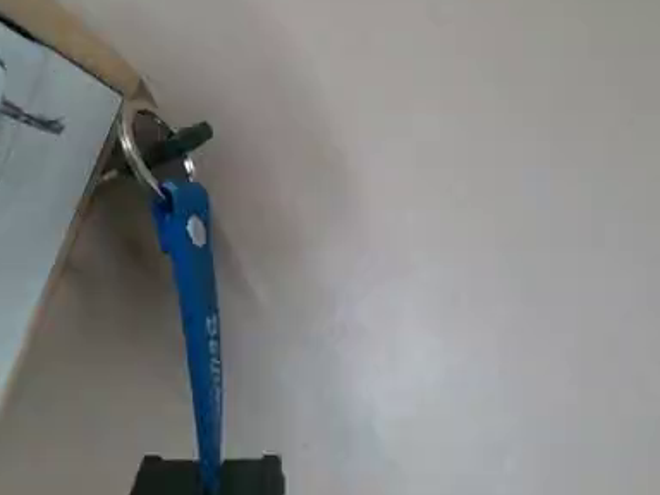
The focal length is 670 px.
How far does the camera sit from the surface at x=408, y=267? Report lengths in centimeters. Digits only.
31.7
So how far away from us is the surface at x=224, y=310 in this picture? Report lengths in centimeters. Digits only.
31.2
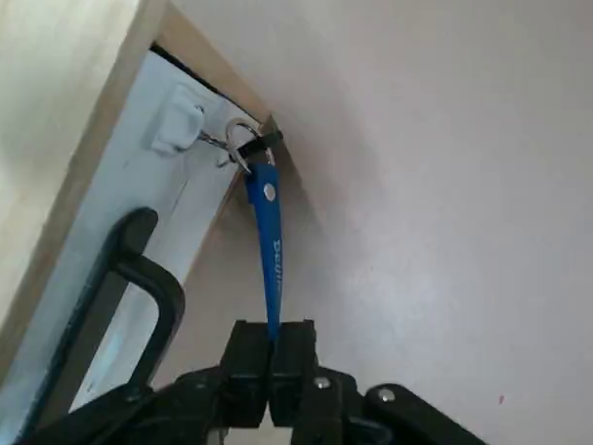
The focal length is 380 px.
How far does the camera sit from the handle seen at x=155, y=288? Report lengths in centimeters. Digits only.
14.7
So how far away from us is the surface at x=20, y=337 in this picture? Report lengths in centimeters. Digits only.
11.4
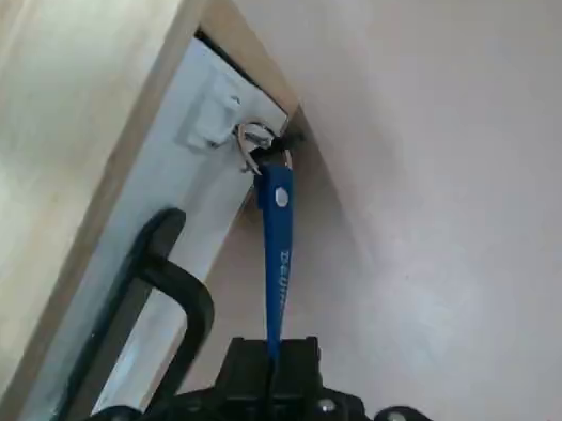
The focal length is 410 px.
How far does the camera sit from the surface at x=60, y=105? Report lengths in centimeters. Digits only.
10.0
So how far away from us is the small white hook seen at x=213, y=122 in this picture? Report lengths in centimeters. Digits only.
13.8
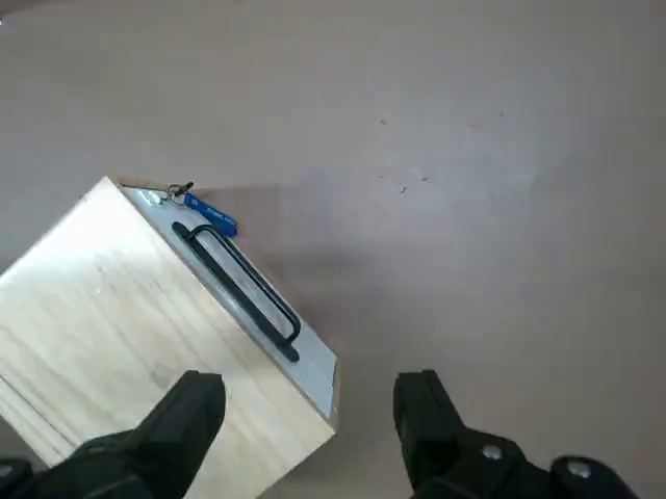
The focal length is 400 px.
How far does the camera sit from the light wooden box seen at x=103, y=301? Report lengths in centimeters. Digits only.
40.2
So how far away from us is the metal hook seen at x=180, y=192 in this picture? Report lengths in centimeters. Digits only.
49.9
